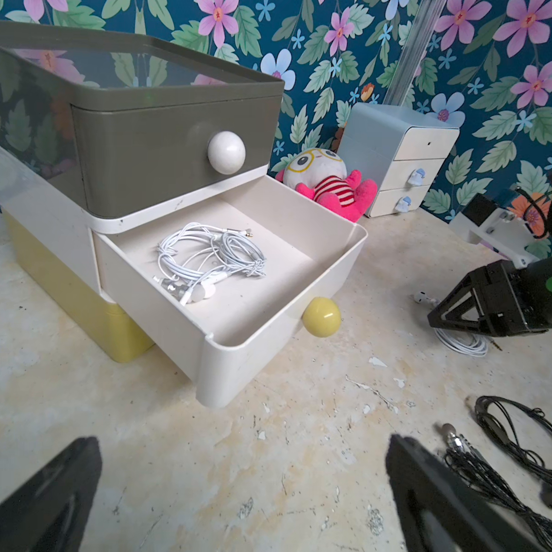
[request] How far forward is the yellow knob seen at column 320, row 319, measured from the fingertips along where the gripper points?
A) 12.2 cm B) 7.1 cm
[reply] A)
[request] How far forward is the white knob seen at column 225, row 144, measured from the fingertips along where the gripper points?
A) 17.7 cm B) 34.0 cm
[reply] A)
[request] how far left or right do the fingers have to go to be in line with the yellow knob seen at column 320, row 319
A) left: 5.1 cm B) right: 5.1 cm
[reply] B)
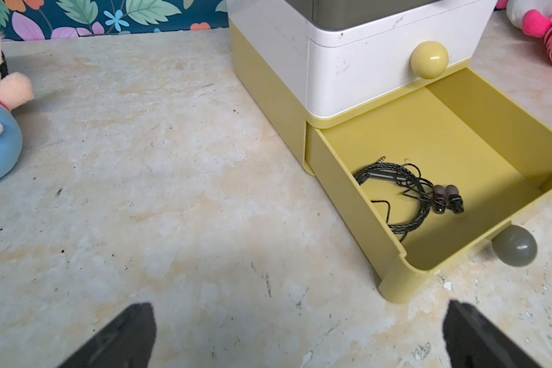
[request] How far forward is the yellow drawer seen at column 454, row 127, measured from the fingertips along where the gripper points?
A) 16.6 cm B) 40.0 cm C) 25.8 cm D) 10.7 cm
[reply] C)
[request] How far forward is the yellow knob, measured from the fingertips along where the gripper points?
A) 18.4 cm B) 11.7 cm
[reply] A)
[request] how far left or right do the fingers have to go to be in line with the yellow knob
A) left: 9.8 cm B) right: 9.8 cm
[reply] B)
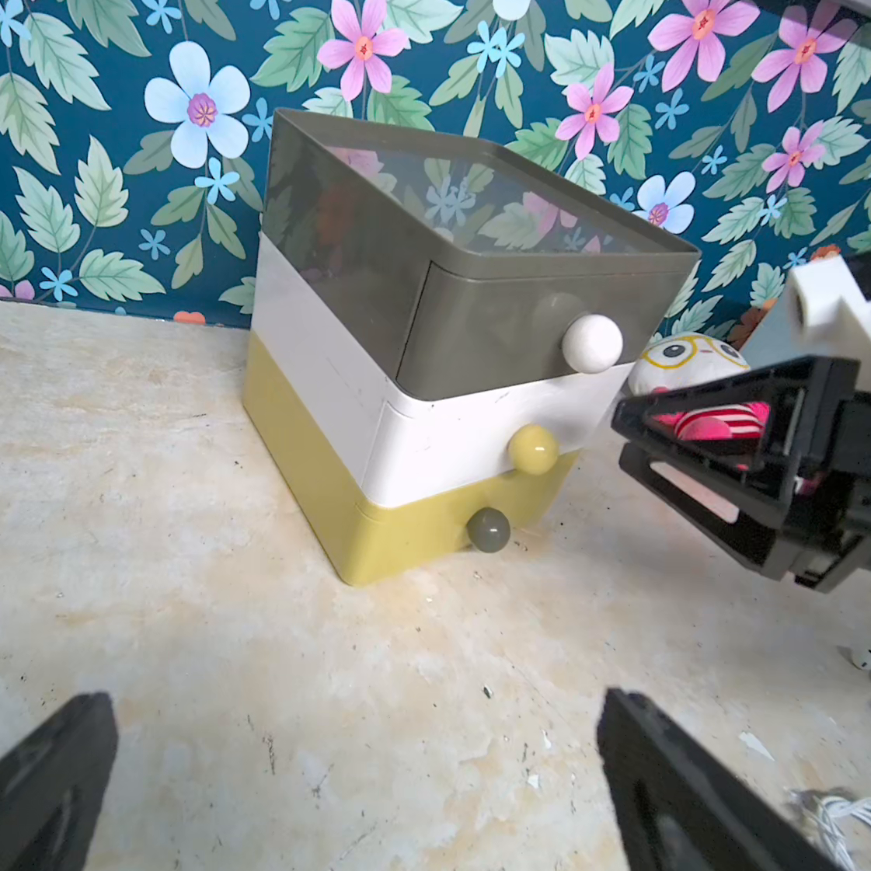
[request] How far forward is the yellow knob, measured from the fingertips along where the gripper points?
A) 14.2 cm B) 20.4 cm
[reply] B)
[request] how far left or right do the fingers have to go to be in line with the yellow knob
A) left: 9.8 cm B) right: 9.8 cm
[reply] B)
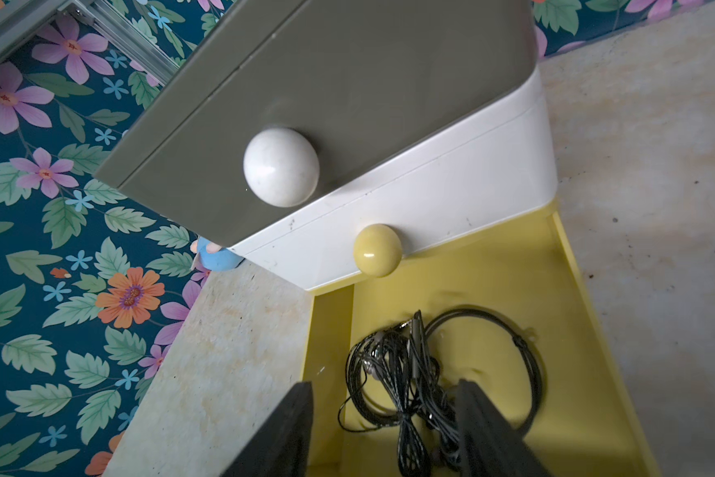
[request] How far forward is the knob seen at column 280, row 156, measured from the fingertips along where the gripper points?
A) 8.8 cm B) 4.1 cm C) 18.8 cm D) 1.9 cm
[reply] B)
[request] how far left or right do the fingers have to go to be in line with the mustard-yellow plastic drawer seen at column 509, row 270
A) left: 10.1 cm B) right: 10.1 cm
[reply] B)
